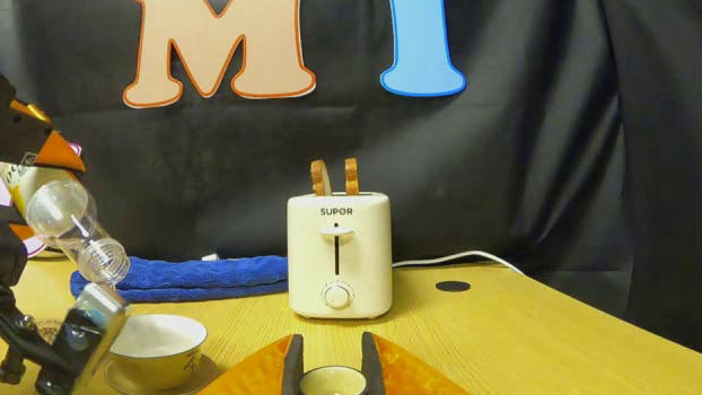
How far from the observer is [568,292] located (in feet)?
2.030

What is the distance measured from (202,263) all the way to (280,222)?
7.08 inches

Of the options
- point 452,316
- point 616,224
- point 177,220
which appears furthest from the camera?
point 177,220

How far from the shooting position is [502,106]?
0.618 meters

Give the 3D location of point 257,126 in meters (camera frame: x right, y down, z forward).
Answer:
(-0.172, -0.148, 0.642)

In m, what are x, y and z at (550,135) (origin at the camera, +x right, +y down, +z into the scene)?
(0.380, -0.128, 0.605)

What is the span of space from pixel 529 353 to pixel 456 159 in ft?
1.415

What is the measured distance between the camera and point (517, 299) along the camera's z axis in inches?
17.64

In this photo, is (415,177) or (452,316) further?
(415,177)

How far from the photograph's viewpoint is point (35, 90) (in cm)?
56.8

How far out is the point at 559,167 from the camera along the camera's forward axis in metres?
0.600

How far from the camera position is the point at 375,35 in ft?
2.065

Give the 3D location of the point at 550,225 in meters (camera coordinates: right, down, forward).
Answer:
(0.385, 0.064, 0.624)

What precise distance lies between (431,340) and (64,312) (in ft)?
1.514

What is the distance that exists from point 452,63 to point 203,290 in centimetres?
62.5

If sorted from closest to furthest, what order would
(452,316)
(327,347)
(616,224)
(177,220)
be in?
1. (327,347)
2. (452,316)
3. (616,224)
4. (177,220)

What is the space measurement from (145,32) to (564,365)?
0.879 metres

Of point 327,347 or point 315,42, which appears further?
point 315,42

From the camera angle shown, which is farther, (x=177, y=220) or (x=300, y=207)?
(x=177, y=220)

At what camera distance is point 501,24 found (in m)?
0.620

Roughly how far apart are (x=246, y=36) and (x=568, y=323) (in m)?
0.728

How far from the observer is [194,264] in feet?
1.826

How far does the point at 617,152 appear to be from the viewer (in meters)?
0.559
